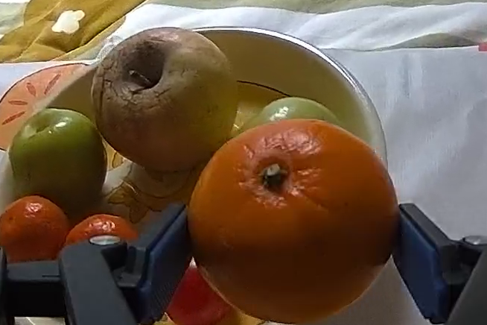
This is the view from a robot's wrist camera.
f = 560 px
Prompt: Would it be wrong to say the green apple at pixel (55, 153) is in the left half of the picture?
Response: no

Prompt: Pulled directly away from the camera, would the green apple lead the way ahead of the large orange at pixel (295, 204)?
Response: yes

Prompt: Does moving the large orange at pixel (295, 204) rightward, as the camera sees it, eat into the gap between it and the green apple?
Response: no

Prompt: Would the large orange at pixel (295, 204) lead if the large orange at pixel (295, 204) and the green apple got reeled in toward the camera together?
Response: yes

